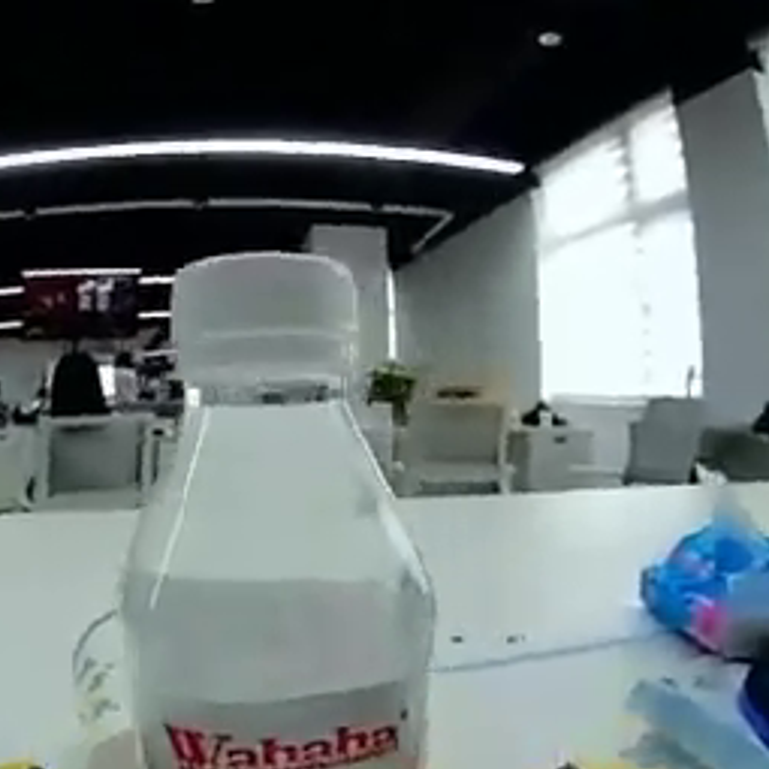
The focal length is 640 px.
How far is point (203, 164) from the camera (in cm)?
459.0
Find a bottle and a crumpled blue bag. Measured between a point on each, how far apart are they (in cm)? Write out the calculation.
Bottle: at (275, 649), depth ≈ 9.1 cm
Crumpled blue bag: at (731, 592), depth ≈ 29.9 cm
Difference across the image ≈ 24.2 cm
Depth difference = 29.9 - 9.1 = 20.8 cm
Straight-line distance = √(difference across the image² + depth difference²) = √(24.2² + 20.8²) = 31.9 cm
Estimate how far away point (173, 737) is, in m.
0.092
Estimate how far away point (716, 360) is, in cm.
286.8
